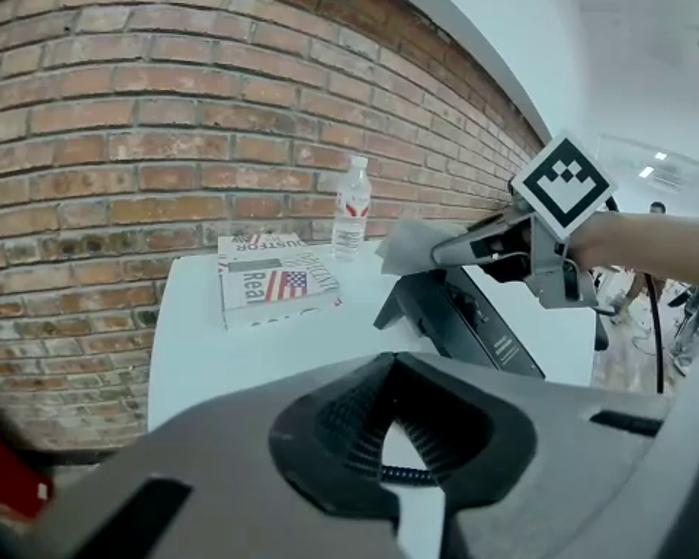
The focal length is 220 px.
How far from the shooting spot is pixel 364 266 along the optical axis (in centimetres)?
49.7

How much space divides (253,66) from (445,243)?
1.581 feet

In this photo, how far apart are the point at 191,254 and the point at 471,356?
528 mm

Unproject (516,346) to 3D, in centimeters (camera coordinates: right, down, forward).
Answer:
(19.8, 8.9, 21.9)

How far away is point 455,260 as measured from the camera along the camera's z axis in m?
0.225

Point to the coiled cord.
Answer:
(381, 472)

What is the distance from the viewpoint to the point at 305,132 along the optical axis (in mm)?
421

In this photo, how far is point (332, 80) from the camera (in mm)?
378

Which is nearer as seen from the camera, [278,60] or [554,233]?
[554,233]

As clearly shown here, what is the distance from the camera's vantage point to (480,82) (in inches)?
21.48

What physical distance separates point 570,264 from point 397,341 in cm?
22.7

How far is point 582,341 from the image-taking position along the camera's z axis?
0.280m

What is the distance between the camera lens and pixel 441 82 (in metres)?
0.488

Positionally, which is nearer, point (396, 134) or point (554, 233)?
point (554, 233)

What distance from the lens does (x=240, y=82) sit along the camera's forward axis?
1.015 feet

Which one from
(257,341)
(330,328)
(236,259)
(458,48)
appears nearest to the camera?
(257,341)

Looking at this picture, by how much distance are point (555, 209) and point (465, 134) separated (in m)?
0.780

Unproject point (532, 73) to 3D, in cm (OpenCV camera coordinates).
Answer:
(73.4, -85.4, 46.8)
